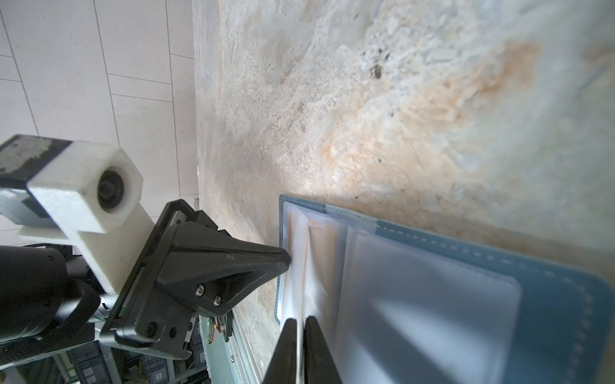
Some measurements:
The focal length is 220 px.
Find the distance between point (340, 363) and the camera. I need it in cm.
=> 12 cm.
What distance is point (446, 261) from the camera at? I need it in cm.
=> 8 cm.
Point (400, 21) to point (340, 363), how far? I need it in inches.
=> 6 in.
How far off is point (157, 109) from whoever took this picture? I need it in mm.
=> 529 mm.
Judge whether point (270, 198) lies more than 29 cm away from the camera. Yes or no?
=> No.
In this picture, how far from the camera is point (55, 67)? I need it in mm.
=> 428 mm.
